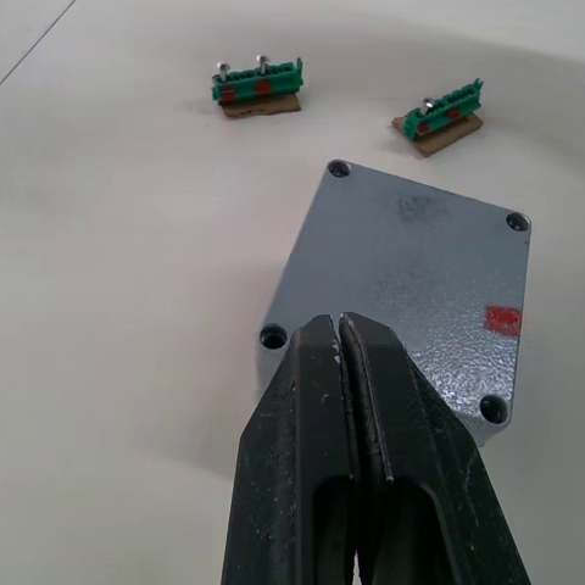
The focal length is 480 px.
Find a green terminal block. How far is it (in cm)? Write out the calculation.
Location: (462, 102)
Opposite edges: (402, 131), (479, 94)
Apparent span = √((479 − 402)² + (131 − 94)²) = 85 px
Physical span ≈ 4.3 cm
Depth = focal length × physical span / apparent span = 480 × 4.3 / 85 = 24.3 cm
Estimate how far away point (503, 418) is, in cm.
11.6
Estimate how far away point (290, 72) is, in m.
0.23
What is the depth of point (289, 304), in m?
0.12
